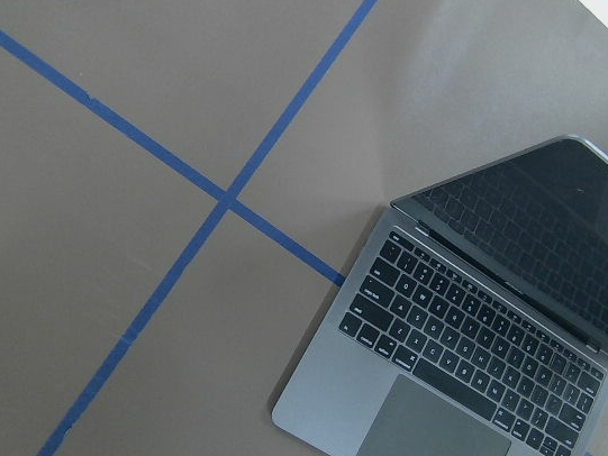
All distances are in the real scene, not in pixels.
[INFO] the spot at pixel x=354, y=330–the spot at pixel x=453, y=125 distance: 21.8 cm
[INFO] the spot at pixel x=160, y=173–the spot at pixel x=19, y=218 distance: 10.9 cm
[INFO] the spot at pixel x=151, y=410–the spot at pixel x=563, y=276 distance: 34.7 cm
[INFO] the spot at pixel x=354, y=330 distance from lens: 45.5 cm
